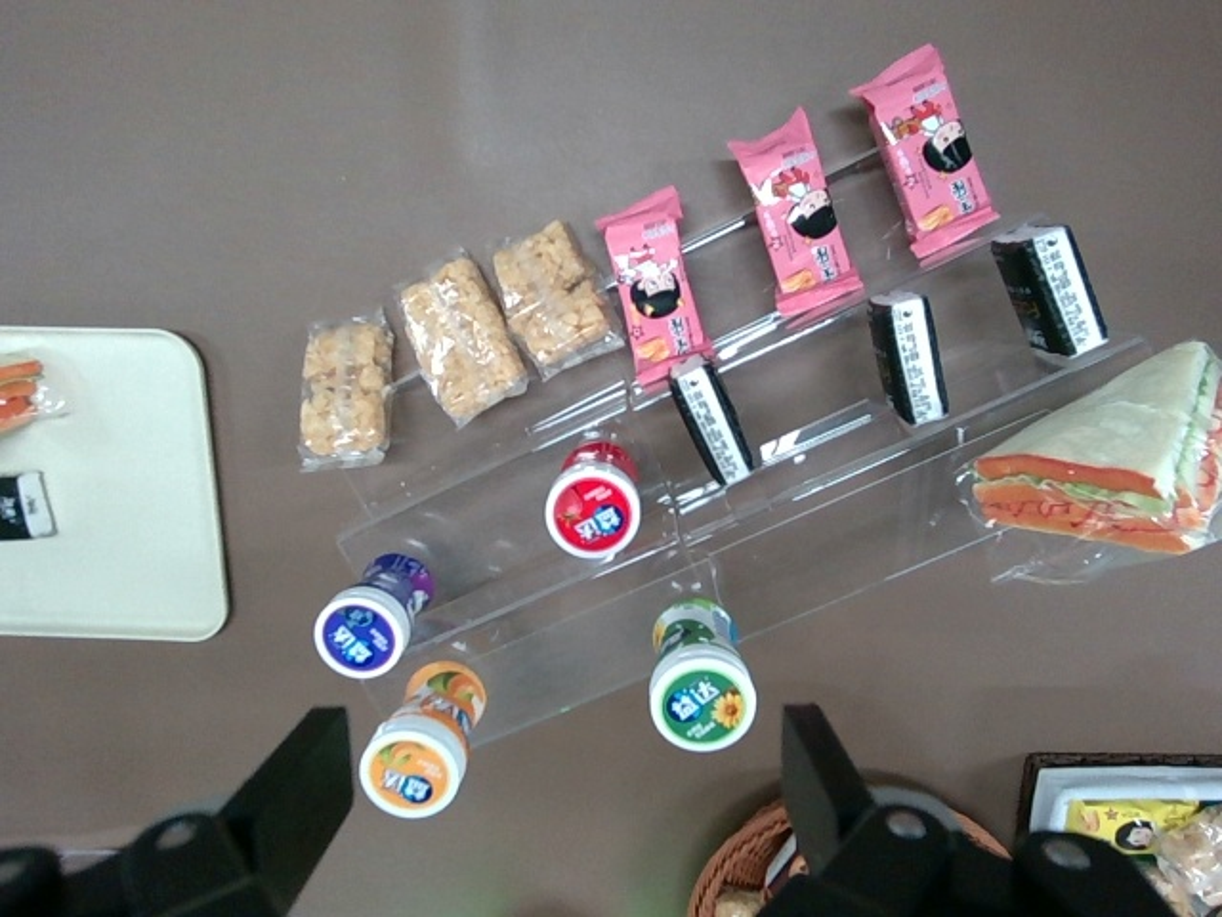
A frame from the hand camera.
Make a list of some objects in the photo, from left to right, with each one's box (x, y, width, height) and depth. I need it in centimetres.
1. white tray: [0, 327, 227, 313]; 62.0 cm
2. black and white package: [0, 472, 55, 69]; 59.1 cm
3. wrapped beige snack bar: [298, 311, 95, 159]; 54.4 cm
4. blue labeled white bottle: [313, 554, 122, 126]; 44.5 cm
5. clear acrylic display stand: [338, 155, 811, 590]; 59.0 cm
6. orange labeled white bottle: [359, 661, 128, 157]; 39.3 cm
7. wrapped beige snack bar: [399, 254, 128, 172]; 53.6 cm
8. wrapped beige snack bar: [493, 222, 129, 158]; 51.9 cm
9. red labeled white bottle: [544, 437, 98, 123]; 42.5 cm
10. pink snack package: [596, 187, 116, 199]; 49.1 cm
11. black and white package: [668, 355, 86, 130]; 43.5 cm
12. brown wicker basket: [687, 800, 323, 117]; 62.6 cm
13. pink snack package: [727, 109, 136, 208]; 49.3 cm
14. pink snack package: [850, 44, 149, 216]; 46.9 cm
15. black and white package: [869, 292, 80, 134]; 42.1 cm
16. wrapped sandwich: [968, 342, 254, 212]; 33.6 cm
17. black and white package: [991, 225, 116, 132]; 41.5 cm
18. white tray: [1027, 766, 195, 65]; 60.7 cm
19. yellow snack package: [1065, 799, 136, 57]; 59.7 cm

